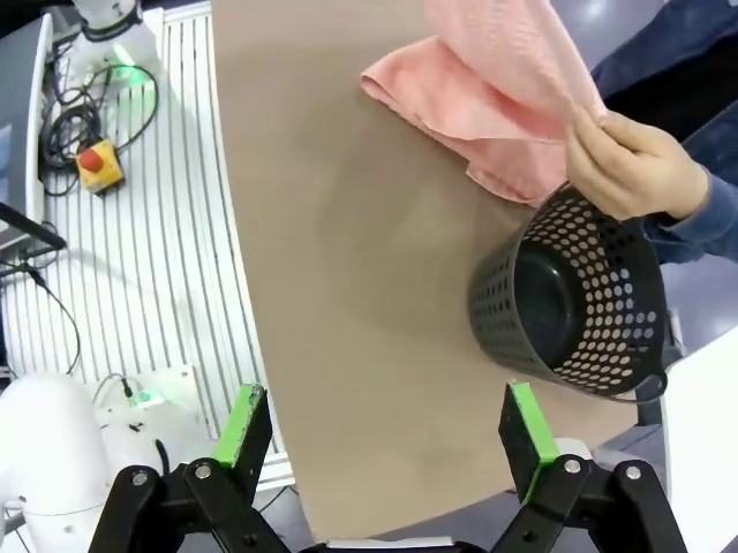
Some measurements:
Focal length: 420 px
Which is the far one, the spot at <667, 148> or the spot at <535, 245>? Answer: spot at <535, 245>
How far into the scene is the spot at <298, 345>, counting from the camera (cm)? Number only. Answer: 56.2
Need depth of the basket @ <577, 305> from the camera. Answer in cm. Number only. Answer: 61.8
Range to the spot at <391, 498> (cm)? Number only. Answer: 54.6
